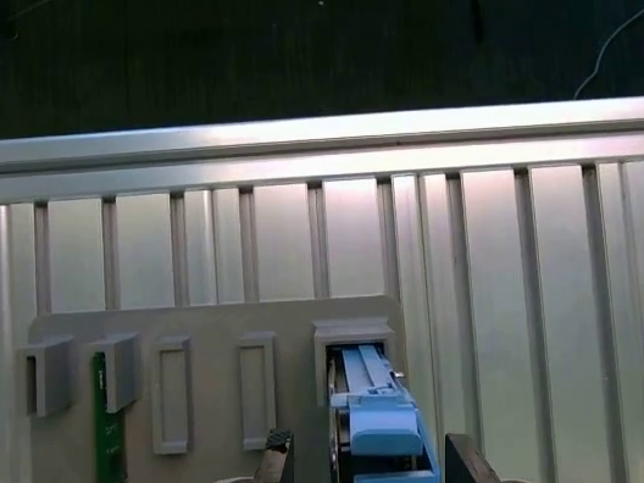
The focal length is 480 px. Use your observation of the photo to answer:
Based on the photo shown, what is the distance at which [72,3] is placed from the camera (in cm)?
115.3

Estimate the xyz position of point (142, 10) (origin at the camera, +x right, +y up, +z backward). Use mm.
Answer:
(-425, 546, -1143)

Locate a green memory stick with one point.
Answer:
(103, 451)

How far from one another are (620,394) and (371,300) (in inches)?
5.89

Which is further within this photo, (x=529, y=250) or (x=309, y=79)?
(x=309, y=79)

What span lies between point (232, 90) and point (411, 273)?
963 mm

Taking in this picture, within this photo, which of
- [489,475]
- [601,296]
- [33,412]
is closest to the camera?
[489,475]

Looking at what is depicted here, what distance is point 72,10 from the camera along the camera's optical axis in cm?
115.2

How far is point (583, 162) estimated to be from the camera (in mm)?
272

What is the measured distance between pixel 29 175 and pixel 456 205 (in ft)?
0.80

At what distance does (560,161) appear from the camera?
10.70 inches

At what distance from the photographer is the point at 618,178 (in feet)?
0.89

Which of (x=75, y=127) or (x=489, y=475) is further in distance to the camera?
(x=75, y=127)

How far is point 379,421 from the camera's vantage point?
11.9cm

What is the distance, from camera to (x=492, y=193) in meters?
0.27

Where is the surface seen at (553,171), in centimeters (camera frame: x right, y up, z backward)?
(13.3, 4.0, -27.2)

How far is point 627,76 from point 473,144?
1.09 metres

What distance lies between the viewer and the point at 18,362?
24.5cm
